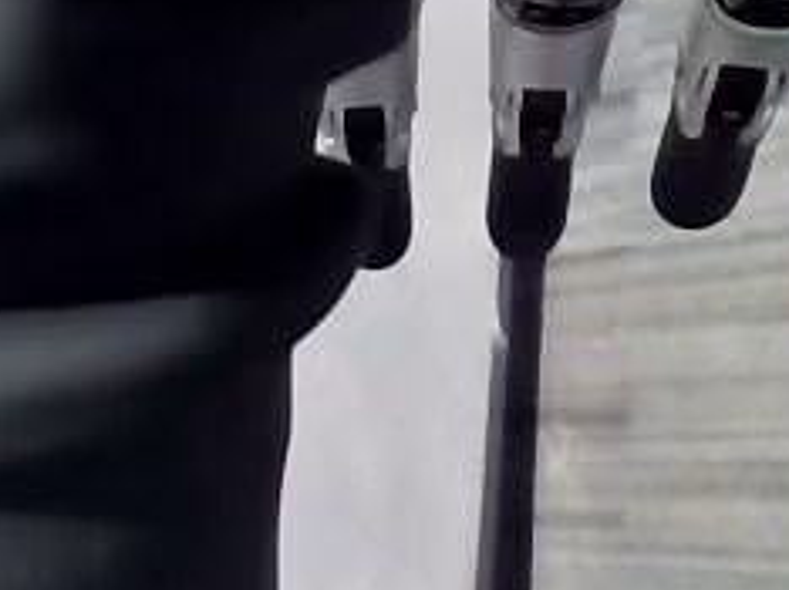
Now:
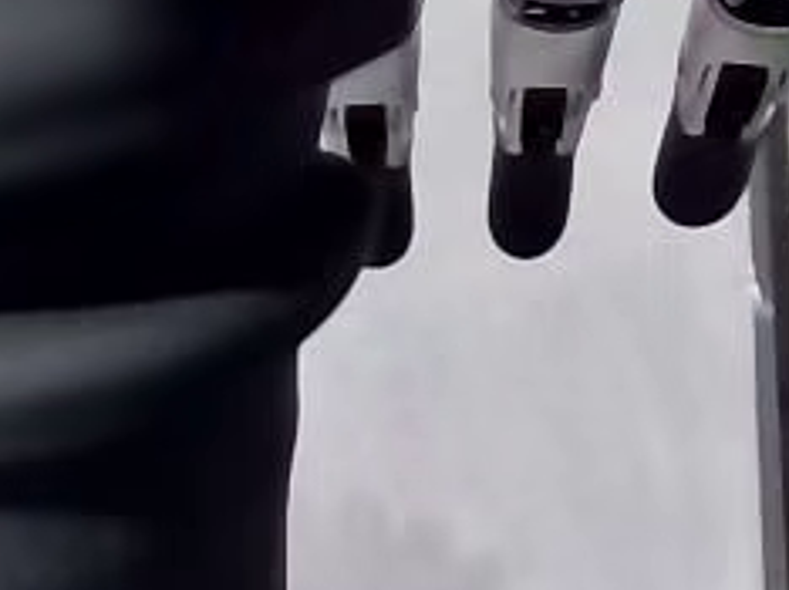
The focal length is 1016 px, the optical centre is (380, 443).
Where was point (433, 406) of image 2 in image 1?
hidden
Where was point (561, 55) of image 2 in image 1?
on the gripper
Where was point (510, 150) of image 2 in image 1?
on the gripper
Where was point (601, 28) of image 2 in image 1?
on the gripper
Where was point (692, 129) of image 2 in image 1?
on the gripper
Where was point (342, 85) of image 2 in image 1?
on the gripper
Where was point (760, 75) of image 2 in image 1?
on the gripper
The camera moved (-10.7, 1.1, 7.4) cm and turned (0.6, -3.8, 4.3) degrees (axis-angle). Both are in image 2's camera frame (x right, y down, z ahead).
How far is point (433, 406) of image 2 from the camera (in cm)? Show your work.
Same point in image 1: hidden, so can't triangulate
Depth by eye ≈ 34.7 cm
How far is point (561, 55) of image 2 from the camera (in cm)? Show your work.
Same point in image 1: it moves with the camera, so can't triangulate
Depth by eye ≈ 13.7 cm
